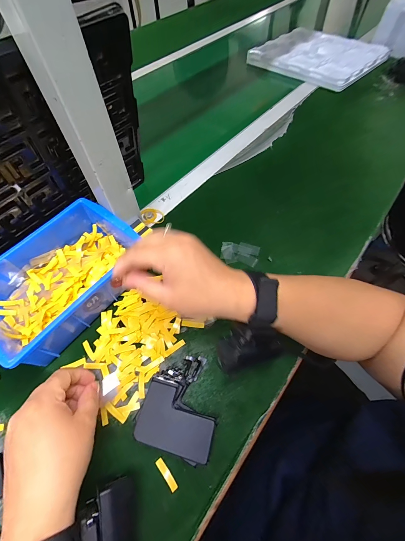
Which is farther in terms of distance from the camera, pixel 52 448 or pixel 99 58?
pixel 99 58

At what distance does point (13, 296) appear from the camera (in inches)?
12.95

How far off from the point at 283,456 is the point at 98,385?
0.249 metres

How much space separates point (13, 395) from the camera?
280mm

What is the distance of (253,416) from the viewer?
0.259 m

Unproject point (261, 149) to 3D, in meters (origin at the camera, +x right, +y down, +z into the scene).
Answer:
(0.123, -0.252, 0.494)

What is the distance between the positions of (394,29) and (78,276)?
101.8 centimetres

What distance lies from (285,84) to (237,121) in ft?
0.586

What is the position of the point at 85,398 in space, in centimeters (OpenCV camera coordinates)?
(-11.6, 12.7, 23.6)

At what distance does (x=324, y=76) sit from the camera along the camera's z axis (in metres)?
0.619

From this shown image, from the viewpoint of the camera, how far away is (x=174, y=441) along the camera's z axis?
0.231 metres

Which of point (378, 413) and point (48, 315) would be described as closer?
point (378, 413)

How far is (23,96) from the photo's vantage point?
0.751 ft

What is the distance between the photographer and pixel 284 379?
278 mm

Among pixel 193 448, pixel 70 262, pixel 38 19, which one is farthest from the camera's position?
pixel 70 262

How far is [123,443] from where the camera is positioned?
24.9 cm

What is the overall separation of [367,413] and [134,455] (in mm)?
253

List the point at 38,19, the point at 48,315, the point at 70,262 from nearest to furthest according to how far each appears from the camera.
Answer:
the point at 38,19, the point at 48,315, the point at 70,262

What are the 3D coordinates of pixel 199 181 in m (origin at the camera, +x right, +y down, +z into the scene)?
(-0.006, -0.168, 0.450)

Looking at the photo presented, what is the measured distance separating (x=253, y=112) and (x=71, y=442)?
93.5cm

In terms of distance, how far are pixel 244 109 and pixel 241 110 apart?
0.010 metres

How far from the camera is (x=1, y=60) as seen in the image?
0.652 ft

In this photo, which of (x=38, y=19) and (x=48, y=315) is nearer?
(x=38, y=19)
